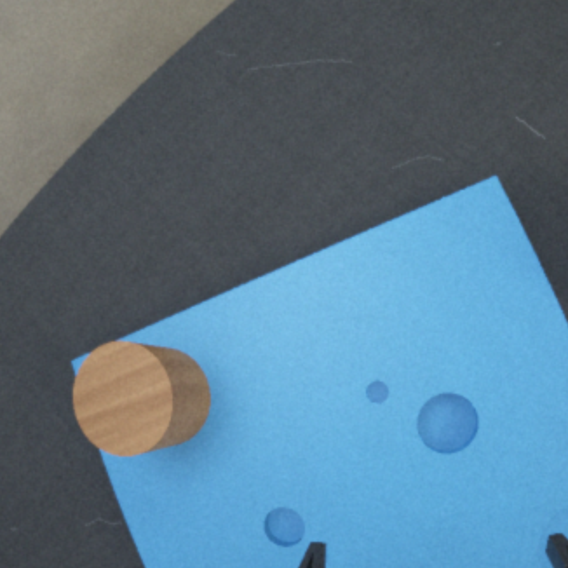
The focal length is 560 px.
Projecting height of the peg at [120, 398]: 3.9cm
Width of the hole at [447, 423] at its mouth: 2.4cm
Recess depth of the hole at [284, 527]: 0.7cm
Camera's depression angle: 74 degrees
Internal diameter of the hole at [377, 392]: 0.9cm
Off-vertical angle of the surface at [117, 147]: 90 degrees
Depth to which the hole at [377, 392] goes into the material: 0.5cm
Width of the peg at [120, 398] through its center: 4.2cm
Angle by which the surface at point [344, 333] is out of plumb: 90 degrees
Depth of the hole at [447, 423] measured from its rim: 1.0cm
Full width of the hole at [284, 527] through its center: 1.7cm
